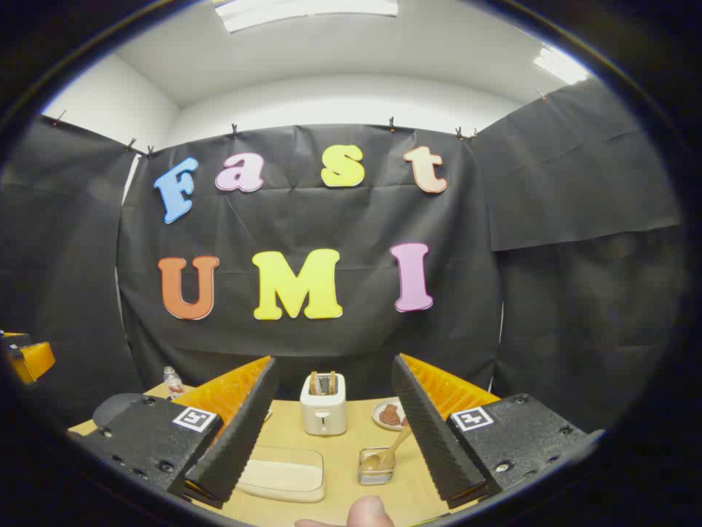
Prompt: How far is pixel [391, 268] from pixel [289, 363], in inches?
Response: Somewhere around 24.1 in.

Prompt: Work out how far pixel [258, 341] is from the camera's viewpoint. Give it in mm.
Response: That's 846 mm.

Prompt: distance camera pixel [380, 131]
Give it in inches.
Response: Close to 40.8 in.

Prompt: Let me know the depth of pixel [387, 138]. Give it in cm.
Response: The depth is 104.5 cm.

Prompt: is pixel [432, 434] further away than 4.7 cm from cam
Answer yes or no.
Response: yes

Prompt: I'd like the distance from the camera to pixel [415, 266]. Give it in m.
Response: About 0.971 m.

